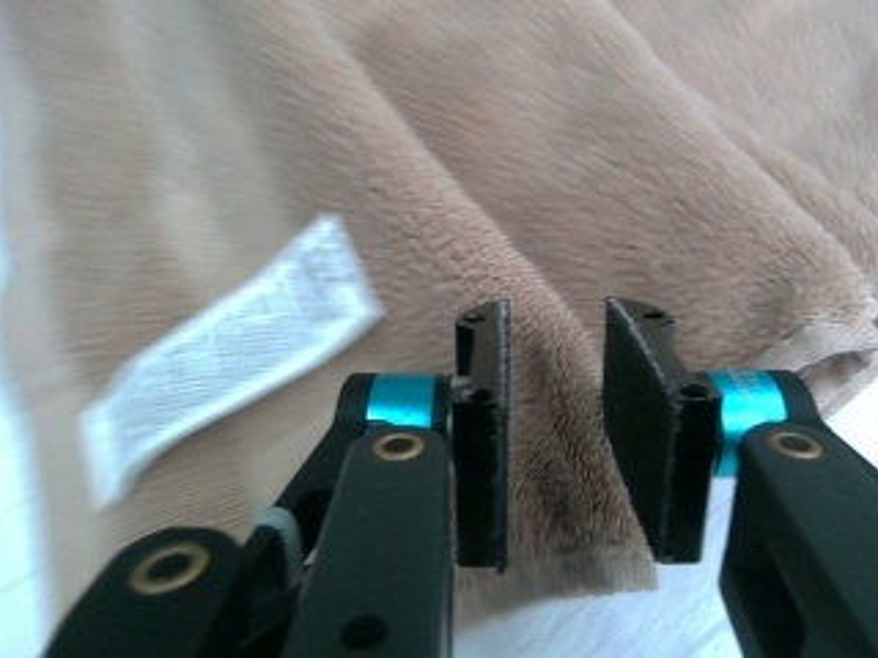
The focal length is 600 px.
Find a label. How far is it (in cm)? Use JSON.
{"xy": [231, 357], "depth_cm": 16.2}
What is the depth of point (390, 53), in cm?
20.3
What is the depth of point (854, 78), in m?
0.195
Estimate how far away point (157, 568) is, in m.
0.055
